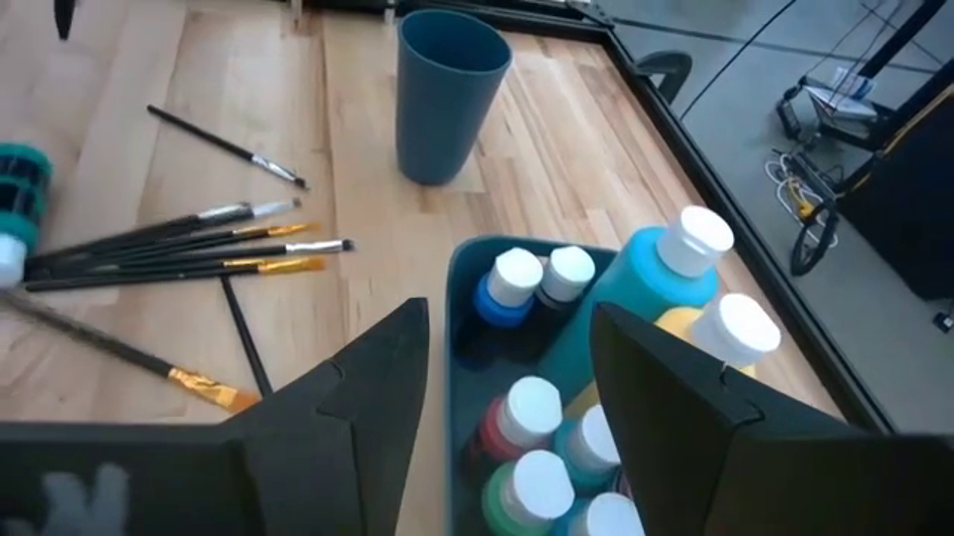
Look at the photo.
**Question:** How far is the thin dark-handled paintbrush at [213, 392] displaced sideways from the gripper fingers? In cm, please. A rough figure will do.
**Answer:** 16 centimeters to the left.

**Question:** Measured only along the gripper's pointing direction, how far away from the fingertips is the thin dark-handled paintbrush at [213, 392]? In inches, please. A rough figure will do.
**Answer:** 6 inches.

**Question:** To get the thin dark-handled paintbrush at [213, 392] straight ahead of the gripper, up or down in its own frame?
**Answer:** Down.

